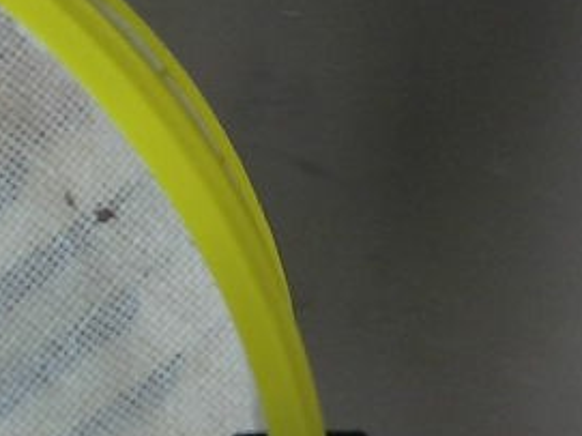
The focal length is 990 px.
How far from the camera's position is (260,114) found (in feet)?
1.104

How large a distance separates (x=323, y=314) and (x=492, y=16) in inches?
4.63

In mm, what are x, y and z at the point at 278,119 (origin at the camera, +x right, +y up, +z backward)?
(-4, 34, -337)

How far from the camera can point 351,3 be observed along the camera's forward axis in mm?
331

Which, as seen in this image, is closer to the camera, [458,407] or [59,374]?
[59,374]

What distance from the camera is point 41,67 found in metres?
0.147

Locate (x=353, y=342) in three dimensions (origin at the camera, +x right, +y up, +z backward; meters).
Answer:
(0.021, -0.043, -0.353)

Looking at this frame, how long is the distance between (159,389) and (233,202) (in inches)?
1.88

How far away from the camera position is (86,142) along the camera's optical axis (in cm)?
15.0

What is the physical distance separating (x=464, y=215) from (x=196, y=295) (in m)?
0.208

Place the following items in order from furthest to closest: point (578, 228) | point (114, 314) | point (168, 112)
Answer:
point (578, 228), point (114, 314), point (168, 112)

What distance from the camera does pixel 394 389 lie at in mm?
357

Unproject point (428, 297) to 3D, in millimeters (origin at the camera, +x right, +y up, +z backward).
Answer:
(47, -27, -352)

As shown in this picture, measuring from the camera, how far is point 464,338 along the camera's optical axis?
355 millimetres

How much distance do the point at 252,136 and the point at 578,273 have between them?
123 millimetres

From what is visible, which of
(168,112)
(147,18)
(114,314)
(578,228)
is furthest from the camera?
(578,228)

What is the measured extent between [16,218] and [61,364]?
2.5 centimetres

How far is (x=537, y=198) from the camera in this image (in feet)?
1.140

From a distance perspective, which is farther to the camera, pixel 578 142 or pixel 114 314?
pixel 578 142

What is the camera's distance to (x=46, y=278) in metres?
0.160

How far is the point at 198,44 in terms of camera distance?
1.084ft

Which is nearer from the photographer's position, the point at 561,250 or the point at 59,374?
the point at 59,374

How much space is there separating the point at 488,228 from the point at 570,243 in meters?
0.029
